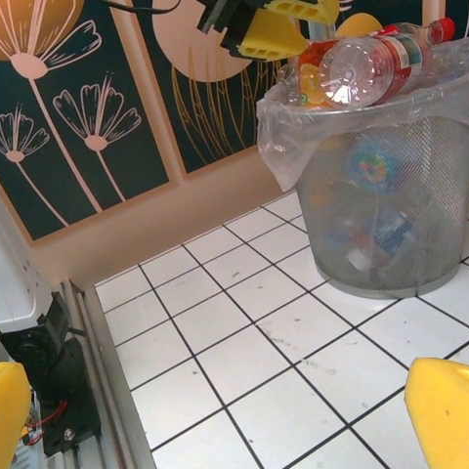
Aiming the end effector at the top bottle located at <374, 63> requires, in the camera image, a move up.
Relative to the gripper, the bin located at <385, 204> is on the right.
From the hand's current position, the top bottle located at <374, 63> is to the right.
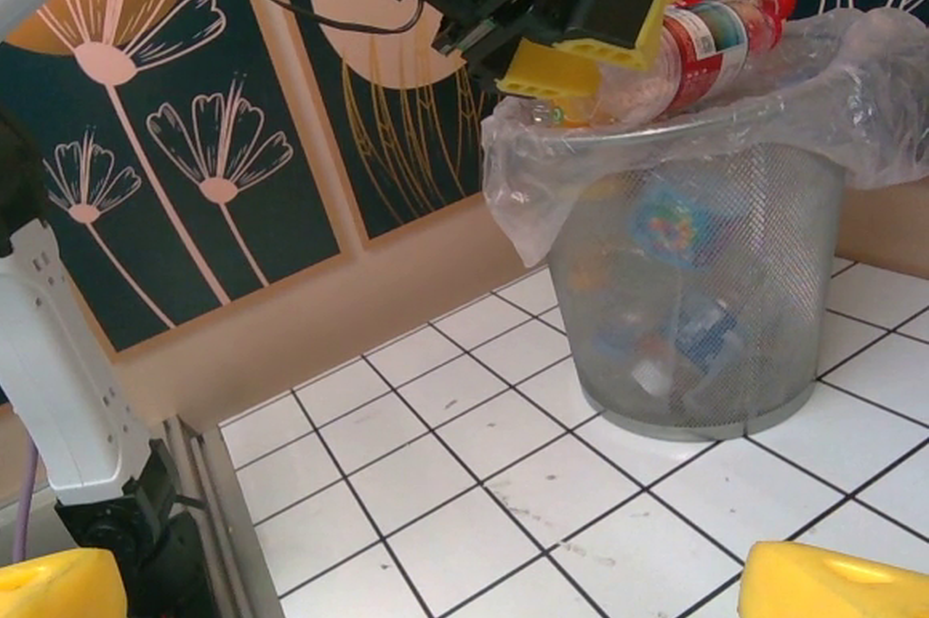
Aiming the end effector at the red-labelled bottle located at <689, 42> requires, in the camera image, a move up.
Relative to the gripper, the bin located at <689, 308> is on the right.
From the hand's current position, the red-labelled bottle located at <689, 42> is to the right.
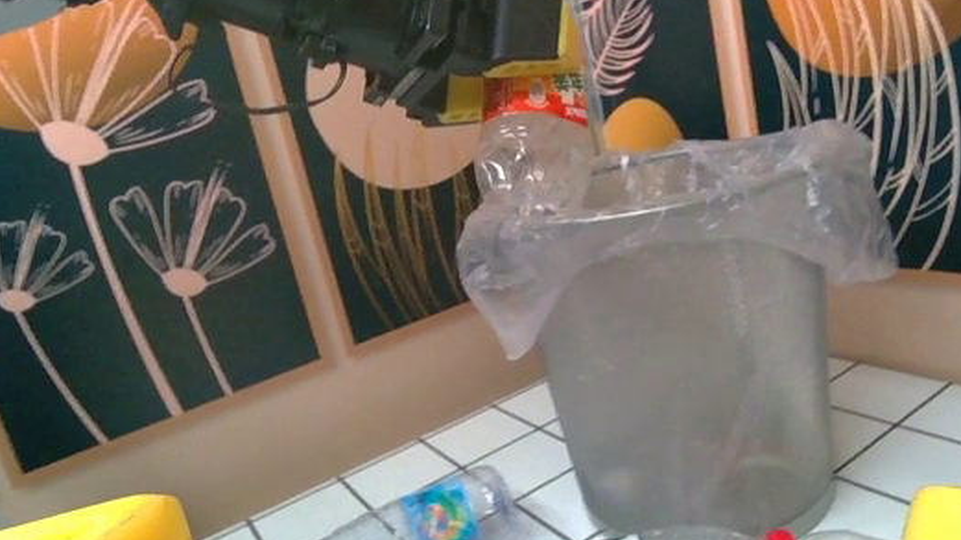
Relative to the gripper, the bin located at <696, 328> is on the right.
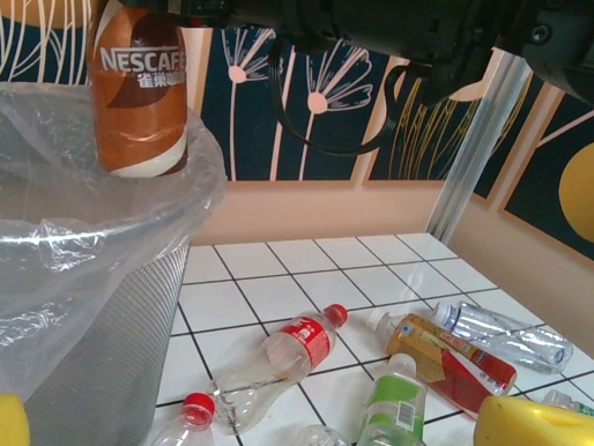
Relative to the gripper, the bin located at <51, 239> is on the left.
